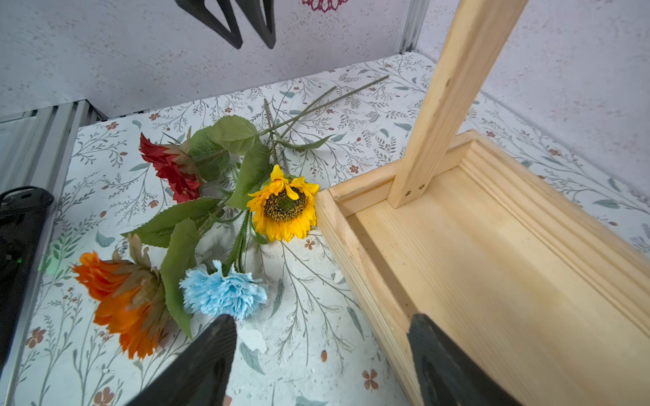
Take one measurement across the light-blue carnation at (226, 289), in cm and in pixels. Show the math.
Real size ≈ 7.0 cm
Opposite edges: (179, 282), (266, 296)
Size in the image = √((266 − 179)² + (296 − 282)²) = 88 px
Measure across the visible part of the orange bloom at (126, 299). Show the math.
Real size ≈ 7.7 cm
Opposite edges: (110, 260), (150, 354)
Size in the image = √((150 − 110)² + (354 − 260)²) = 102 px
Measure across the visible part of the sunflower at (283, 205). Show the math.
Real size ≈ 7.7 cm
Opposite edges: (267, 237), (299, 177)
Size in the image = √((299 − 267)² + (237 − 177)²) = 68 px
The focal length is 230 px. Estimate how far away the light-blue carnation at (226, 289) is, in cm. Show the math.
Depth = focal length × real size / size in the image = 230 × 7.0 / 88 = 18.3 cm
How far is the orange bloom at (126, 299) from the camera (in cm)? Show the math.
Depth = focal length × real size / size in the image = 230 × 7.7 / 102 = 17.4 cm
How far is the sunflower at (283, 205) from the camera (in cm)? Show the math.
Depth = focal length × real size / size in the image = 230 × 7.7 / 68 = 26.0 cm
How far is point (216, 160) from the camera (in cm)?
28.2
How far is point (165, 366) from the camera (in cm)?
19.5
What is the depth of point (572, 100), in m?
0.378
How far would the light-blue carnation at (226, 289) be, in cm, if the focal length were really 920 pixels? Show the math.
Depth = focal length × real size / size in the image = 920 × 7.0 / 88 = 73.2 cm
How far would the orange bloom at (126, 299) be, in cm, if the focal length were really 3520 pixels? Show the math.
Depth = focal length × real size / size in the image = 3520 × 7.7 / 102 = 265.7 cm
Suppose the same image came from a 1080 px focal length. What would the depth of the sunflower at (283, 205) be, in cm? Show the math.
Depth = focal length × real size / size in the image = 1080 × 7.7 / 68 = 122.3 cm
